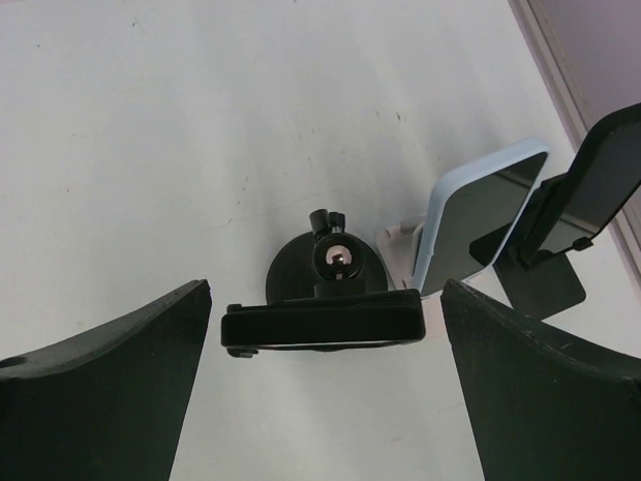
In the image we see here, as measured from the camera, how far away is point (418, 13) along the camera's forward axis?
46.4 cm

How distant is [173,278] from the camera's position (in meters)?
0.382

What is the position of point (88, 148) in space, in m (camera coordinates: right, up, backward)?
(-0.236, 0.093, -0.413)

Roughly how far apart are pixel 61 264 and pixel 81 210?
55 mm

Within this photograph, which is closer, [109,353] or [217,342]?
[109,353]

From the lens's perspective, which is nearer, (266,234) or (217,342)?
(217,342)

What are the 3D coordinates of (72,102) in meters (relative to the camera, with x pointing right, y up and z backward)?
(-0.259, 0.144, -0.426)

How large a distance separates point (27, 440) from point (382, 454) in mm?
339

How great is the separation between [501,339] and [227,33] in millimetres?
459

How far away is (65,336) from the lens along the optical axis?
0.366 metres

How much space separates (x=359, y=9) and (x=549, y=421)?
1.607 ft

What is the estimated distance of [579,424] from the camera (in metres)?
0.068

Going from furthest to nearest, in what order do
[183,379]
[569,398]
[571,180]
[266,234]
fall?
[266,234], [571,180], [183,379], [569,398]

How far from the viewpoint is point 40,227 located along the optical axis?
39.2 centimetres

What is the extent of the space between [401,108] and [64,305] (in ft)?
1.265

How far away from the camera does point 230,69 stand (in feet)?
1.442

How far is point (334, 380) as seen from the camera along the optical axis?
0.361m

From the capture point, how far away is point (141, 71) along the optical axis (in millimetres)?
437

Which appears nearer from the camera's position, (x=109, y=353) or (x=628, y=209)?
(x=109, y=353)

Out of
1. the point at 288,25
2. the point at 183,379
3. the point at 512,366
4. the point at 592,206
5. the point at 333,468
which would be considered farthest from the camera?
the point at 288,25

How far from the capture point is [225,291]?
0.380 meters

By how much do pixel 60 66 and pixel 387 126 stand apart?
1.166 ft

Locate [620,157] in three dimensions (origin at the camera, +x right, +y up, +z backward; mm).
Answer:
(188, 52, -247)
